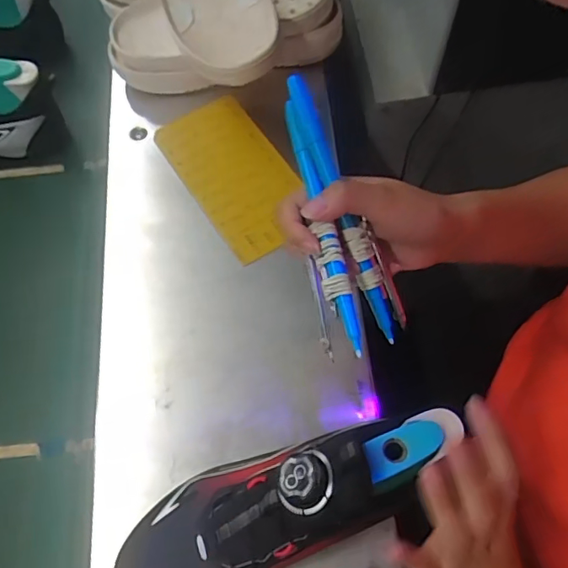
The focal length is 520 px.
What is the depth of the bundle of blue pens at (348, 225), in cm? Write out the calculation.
Edges: (289, 78), (396, 339)
Real size ≈ 17.1 cm
Apparent size = sqrt((396 - 289)^2 + (339 - 78)^2) = 282 px
Depth = focal length * real size / apparent size = 520 * 17.1 / 282 = 31.5 cm
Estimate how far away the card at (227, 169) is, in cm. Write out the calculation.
Edges: (191, 111), (285, 242)
Real size ≈ 16.3 cm
Apparent size = sqrt((285 - 191)^2 + (242 - 111)^2) = 161 px
Depth = focal length * real size / apparent size = 520 * 16.3 / 161 = 52.6 cm
